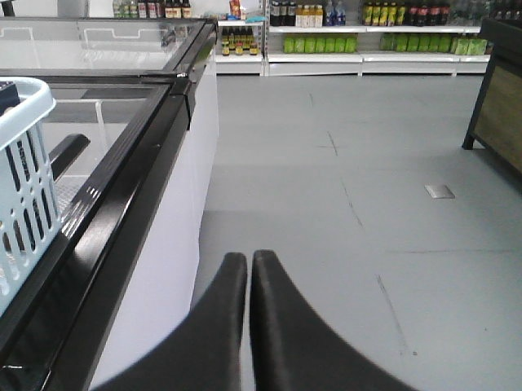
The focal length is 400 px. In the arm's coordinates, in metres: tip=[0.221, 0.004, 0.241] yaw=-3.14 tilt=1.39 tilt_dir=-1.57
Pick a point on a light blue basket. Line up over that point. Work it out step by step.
Light blue basket: pixel (29, 219)
Going straight down, the gripper lands at: (251, 278)
Gap right in the picture ≈ -0.187 m
Gap up in the picture ≈ 0.197 m
Picture right, in the arm's axes = (cos(yaw), sin(yaw)) = (cos(-3.14), sin(-3.14)) = (-1.000, -0.002)
Picture up, in the arm's axes = (-sin(yaw), cos(yaw)) = (0.002, -1.000)
Move = gap right * picture right + gap up * picture up = -0.187 * (-1.000, -0.002) + 0.197 * (0.002, -1.000) = (0.187, -0.197) m
Goal = tip + move = (0.221, 0.004) + (0.187, -0.197) = (0.408, -0.193) m
Length of the move = sqrt(0.187^2 + (-0.197)^2) = 0.272 m
Lined up to begin with (within 0.02 m)? 0.272 >= 0.02, so no
